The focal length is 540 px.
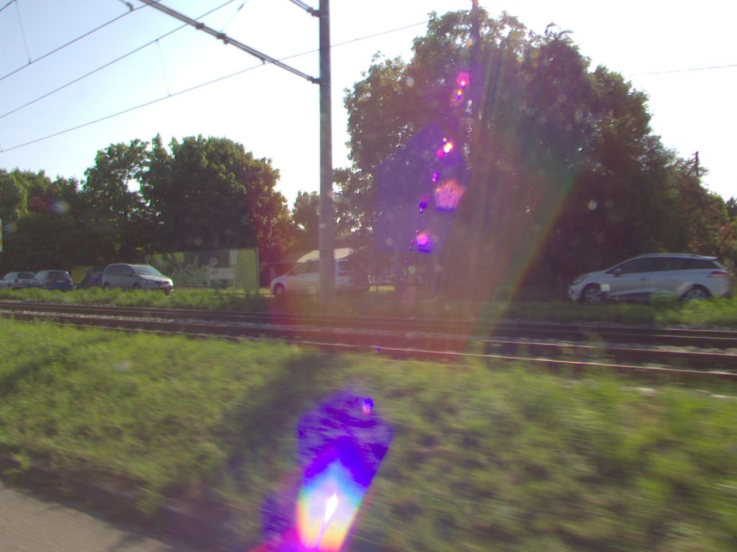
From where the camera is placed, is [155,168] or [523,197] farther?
[155,168]

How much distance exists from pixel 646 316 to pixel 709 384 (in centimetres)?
576

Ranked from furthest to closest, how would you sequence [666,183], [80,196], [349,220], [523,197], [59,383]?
[80,196] → [349,220] → [666,183] → [523,197] → [59,383]

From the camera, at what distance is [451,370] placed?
4807 millimetres

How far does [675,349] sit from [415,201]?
15.0 meters

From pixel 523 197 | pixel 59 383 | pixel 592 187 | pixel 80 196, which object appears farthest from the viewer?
pixel 80 196

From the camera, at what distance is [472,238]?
1935 centimetres

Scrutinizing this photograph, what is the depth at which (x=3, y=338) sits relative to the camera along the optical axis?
753 cm

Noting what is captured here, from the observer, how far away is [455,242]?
2035 cm

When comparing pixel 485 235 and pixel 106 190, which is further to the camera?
pixel 106 190

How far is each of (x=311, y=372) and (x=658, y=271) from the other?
1276 cm

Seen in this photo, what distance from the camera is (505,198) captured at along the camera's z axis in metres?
19.2

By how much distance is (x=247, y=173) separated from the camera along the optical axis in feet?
189

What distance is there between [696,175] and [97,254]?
1903 inches

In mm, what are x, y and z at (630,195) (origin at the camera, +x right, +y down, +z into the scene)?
(8323, -2456, 16660)

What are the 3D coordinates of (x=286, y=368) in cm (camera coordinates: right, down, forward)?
(-75, 82, 496)

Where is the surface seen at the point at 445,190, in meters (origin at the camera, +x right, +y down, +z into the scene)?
(2.96, -3.09, 20.24)

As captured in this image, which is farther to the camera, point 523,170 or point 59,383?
point 523,170

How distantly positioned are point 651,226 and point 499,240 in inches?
194

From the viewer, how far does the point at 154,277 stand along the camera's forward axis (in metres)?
27.5

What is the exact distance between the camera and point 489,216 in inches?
799

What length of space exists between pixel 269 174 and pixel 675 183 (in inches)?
1783

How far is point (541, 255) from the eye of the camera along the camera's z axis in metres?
18.6
